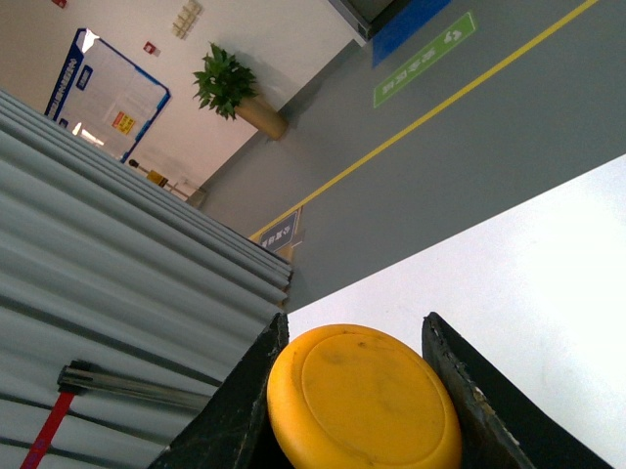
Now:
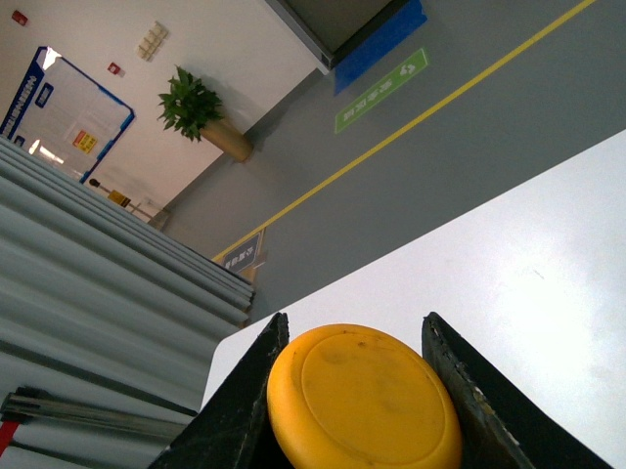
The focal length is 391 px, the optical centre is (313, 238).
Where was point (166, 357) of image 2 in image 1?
[208, 334]
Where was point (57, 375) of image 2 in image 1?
[107, 350]
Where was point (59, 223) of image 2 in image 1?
[103, 203]
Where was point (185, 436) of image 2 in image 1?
on the gripper
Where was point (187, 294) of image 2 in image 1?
[227, 273]
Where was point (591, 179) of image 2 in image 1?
out of view
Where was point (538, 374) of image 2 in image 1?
out of view
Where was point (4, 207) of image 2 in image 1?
[52, 188]
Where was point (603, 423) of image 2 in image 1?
out of view
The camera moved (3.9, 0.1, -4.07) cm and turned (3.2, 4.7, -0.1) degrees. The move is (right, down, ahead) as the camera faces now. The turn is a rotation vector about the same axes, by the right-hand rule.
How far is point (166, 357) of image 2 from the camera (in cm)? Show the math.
In image 1: (208, 334)
Lens distortion: small
Corrected for the turn = (208, 334) rotated by (-3.2, -4.7, 0.1) degrees = (171, 360)
Parallax in x = 171 - 166 = 5 px, too small to triangulate
Estimated depth ≈ 178.0 cm
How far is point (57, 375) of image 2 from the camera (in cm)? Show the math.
In image 1: (107, 350)
Lens distortion: small
Corrected for the turn = (107, 350) rotated by (-3.2, -4.7, 0.1) degrees = (59, 380)
Parallax in y = 380 - 375 = 5 px, too small to triangulate
Estimated depth ≈ 146.0 cm
